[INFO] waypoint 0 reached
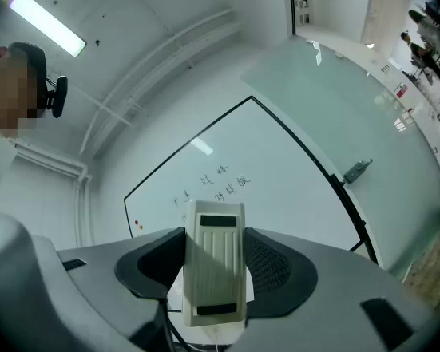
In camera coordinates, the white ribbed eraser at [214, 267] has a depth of 0.096 meters.
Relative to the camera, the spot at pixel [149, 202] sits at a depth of 0.711 meters.
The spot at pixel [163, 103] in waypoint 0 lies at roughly 1.536 meters from the camera.
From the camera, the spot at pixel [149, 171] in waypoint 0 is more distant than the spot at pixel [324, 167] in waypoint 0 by 0.869 meters.
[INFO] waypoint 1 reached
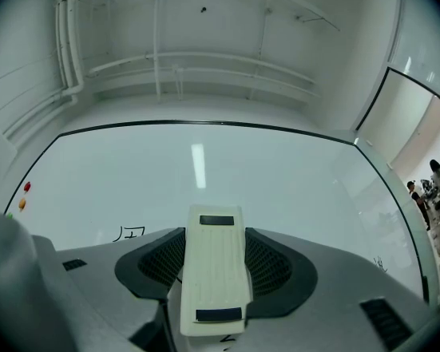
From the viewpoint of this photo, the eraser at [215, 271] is 0.077 meters away.
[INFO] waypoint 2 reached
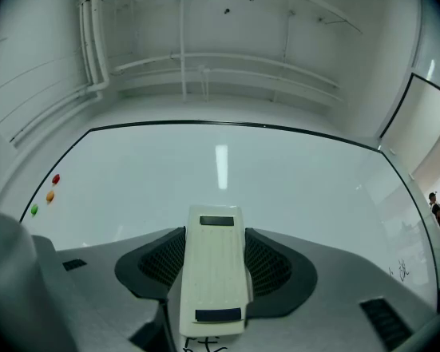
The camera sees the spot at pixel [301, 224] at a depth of 0.130 meters.
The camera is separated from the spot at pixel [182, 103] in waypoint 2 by 1.375 meters.
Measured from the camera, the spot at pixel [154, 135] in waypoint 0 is 1.412 meters away.
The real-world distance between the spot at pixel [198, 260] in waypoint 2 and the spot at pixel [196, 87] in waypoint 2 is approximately 2.160 meters.
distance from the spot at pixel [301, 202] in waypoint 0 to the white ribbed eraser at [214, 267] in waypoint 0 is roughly 0.449 meters
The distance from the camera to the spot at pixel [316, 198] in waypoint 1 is 0.161 meters.
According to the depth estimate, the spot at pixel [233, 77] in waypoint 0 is 1.206 meters from the camera.
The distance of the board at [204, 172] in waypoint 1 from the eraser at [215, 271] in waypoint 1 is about 0.129 meters.
